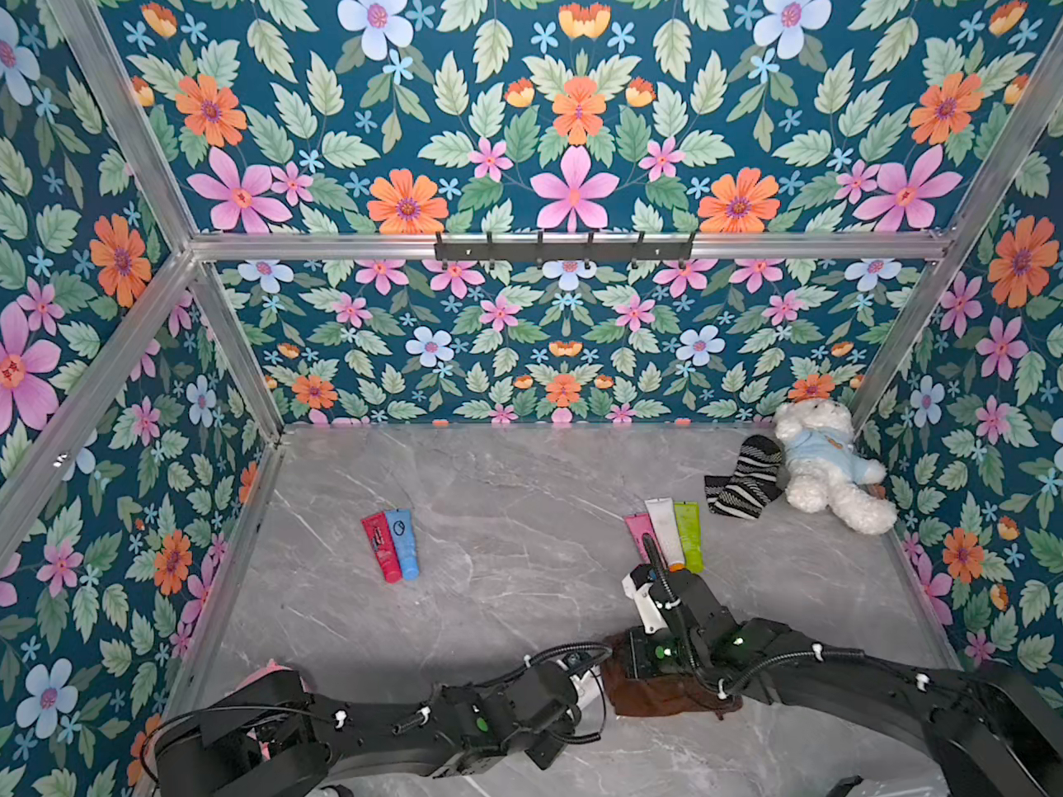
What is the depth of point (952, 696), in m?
0.465
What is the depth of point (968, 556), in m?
0.948
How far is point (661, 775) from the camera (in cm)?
81.7
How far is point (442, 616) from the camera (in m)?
0.965
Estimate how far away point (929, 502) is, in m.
1.034
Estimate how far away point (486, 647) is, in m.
0.938
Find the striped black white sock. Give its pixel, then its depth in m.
(760, 476), 1.118 m
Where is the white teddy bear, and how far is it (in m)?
(826, 471), 1.046 m
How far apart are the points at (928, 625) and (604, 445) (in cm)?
63.6
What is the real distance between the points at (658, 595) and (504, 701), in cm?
21.0
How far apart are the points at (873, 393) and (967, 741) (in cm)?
87.0
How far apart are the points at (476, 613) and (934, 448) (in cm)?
81.4
